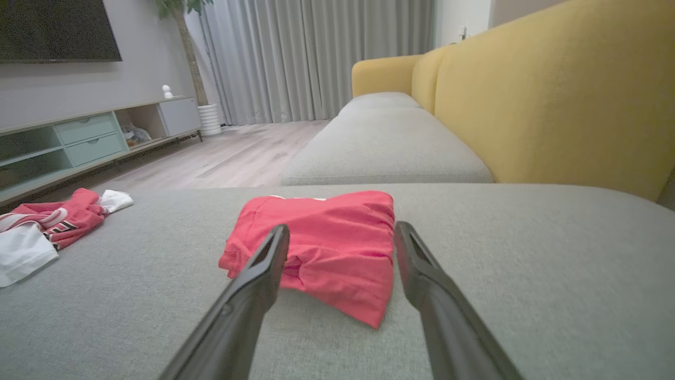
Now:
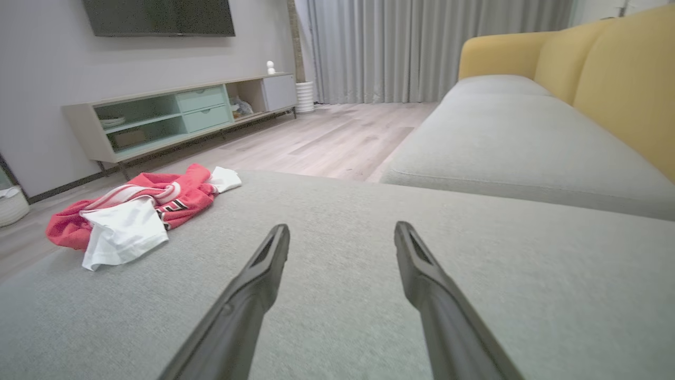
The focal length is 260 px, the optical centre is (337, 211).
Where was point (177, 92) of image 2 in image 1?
[55, 123]
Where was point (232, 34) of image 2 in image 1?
[118, 58]
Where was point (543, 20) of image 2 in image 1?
[414, 46]
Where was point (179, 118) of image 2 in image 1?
[60, 151]
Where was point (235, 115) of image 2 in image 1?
[130, 143]
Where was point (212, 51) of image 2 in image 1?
[95, 77]
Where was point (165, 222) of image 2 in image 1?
[54, 243]
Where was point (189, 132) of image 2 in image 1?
[75, 166]
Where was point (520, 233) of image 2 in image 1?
hidden
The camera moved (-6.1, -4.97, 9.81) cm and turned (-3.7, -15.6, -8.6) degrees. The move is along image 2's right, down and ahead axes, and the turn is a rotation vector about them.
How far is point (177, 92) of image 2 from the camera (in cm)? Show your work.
Match in image 1: (55, 123)
Lens distortion: too large to triangulate
Estimated depth ≈ 187.3 cm
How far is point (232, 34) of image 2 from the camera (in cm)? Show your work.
Match in image 1: (118, 58)
Lens distortion: too large to triangulate
Estimated depth ≈ 246.9 cm
